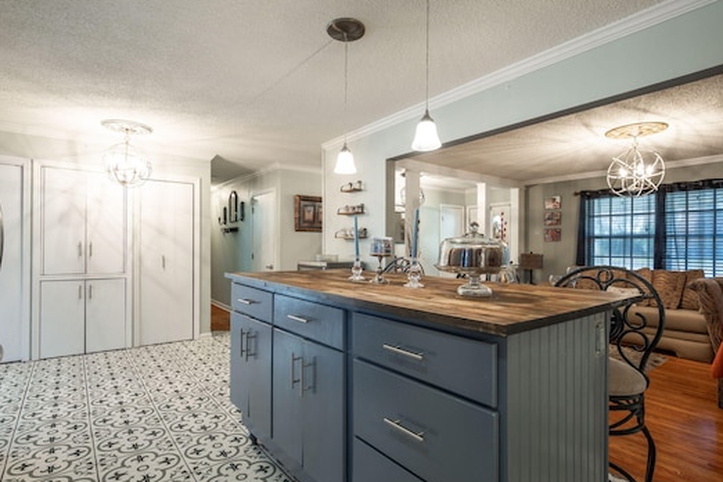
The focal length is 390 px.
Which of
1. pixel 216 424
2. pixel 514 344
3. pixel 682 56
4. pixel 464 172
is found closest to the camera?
pixel 514 344

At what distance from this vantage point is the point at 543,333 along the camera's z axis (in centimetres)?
113

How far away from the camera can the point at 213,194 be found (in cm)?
826

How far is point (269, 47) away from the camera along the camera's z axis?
2330 millimetres

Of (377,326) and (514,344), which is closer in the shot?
(514,344)

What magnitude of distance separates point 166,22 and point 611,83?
2410 millimetres

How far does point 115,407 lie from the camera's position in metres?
2.80

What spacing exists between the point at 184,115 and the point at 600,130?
13.3ft

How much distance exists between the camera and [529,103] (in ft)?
8.39

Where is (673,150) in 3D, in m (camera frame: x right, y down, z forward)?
(3.84, -1.12, 4.93)

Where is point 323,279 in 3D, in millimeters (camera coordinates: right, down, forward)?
(-216, 214, 2212)

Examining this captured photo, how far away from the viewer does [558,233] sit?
6.94 m

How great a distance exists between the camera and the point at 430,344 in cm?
116

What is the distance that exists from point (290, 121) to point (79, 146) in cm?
243

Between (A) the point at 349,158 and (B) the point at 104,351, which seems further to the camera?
(B) the point at 104,351

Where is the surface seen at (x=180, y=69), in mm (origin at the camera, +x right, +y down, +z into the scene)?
(-1213, -1147, 2615)

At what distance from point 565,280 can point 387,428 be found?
137 cm

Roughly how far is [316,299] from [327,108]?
2.24 meters

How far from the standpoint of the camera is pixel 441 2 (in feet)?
6.27

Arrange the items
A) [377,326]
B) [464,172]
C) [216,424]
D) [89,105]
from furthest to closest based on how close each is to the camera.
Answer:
[464,172] → [89,105] → [216,424] → [377,326]

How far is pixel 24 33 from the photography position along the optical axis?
215cm

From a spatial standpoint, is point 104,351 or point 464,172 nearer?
point 104,351

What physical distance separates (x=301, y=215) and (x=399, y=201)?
161 centimetres
